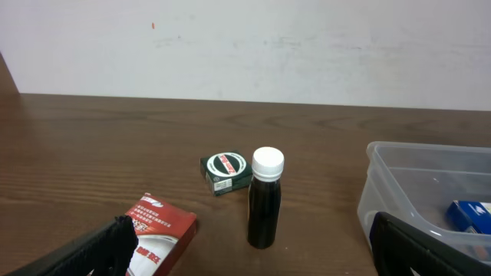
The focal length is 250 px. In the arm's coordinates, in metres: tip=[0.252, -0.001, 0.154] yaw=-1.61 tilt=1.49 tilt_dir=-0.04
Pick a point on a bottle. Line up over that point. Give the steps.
Bottle: pixel (268, 159)
Going straight down, the gripper lands: below the image
Error right in the image ≈ 0.023 m
Error up in the image ≈ 0.122 m
Image right, in the arm's axes = (cos(yaw), sin(yaw)) = (cos(-1.61), sin(-1.61)) = (-0.039, -0.999)
Image up, in the arm's axes = (-sin(yaw), cos(yaw)) = (0.999, -0.039)
Move = error right × image right + error up × image up = 0.023 × (-0.039, -0.999) + 0.122 × (0.999, -0.039) = (0.121, -0.028) m
New position = tip + move = (0.252, -0.001) + (0.121, -0.028) = (0.373, -0.029) m
Length of the move = √(0.121² + (-0.028)²) = 0.124 m
Lined up already (within 0.02 m)? 0.124 ≥ 0.02, so no
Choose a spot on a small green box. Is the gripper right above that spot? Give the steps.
Small green box: pixel (225, 168)
Going straight down, the gripper lands: below the image
Error right in the image ≈ -0.021 m
Error up in the image ≈ 0.215 m
Image right, in the arm's axes = (cos(yaw), sin(yaw)) = (cos(-1.61), sin(-1.61)) = (-0.039, -0.999)
Image up, in the arm's axes = (-sin(yaw), cos(yaw)) = (0.999, -0.039)
Move = error right × image right + error up × image up = -0.021 × (-0.039, -0.999) + 0.215 × (0.999, -0.039) = (0.216, 0.013) m
New position = tip + move = (0.252, -0.001) + (0.216, 0.013) = (0.468, 0.012) m
Length of the move = √(0.216² + 0.013²) = 0.216 m
Lined up (within 0.02 m)? 0.216 ≥ 0.02, so no
